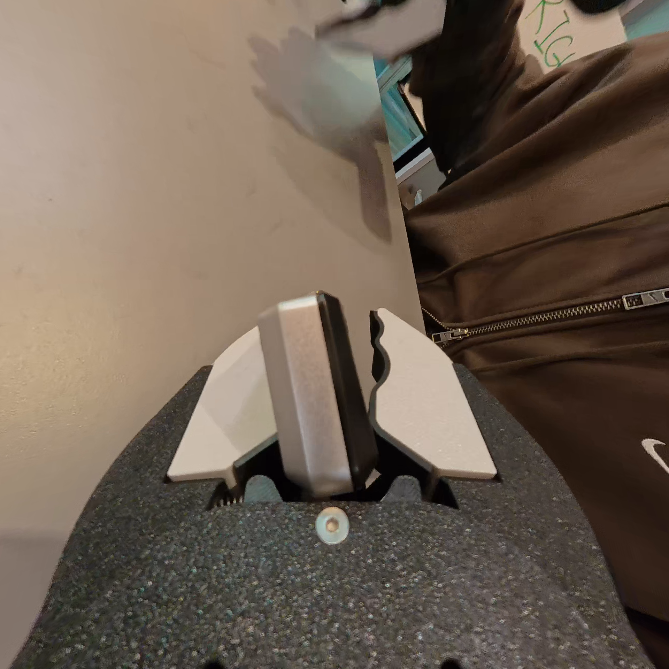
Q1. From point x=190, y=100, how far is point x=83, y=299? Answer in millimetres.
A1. 134 mm

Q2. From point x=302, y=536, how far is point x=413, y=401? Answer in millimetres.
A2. 44 mm

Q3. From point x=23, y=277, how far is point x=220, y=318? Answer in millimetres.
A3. 65 mm

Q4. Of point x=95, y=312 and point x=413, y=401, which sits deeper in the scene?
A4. point x=95, y=312

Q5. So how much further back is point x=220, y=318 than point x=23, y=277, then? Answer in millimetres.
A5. 44 mm

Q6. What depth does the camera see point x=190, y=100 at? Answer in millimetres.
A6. 159 mm

